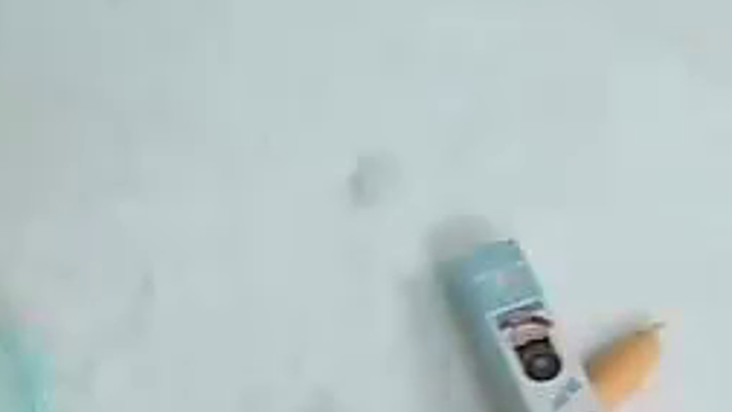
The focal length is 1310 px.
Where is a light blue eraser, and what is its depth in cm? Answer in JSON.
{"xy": [538, 381], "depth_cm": 28.7}
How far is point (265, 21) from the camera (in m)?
0.31
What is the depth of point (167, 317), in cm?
29.4
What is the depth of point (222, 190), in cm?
30.3
